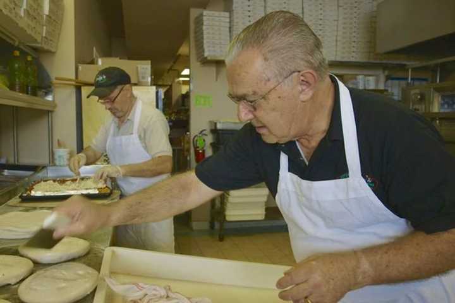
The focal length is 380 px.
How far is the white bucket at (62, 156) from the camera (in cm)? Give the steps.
Edges: (62, 147), (62, 166)
True size ≈ 15.2 cm
Apparent size = 166 - 147 = 19 px
Distance from the camera = focal length * true size / apparent size = 380 * 15.2 / 19 = 304.0 cm
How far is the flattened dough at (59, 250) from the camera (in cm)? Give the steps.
Edges: (21, 255), (90, 243)
True size ≈ 24.0 cm
Apparent size = sqrt((90 - 21)^2 + (255 - 243)^2) = 70 px
Distance from the camera = focal length * true size / apparent size = 380 * 24.0 / 70 = 130.3 cm
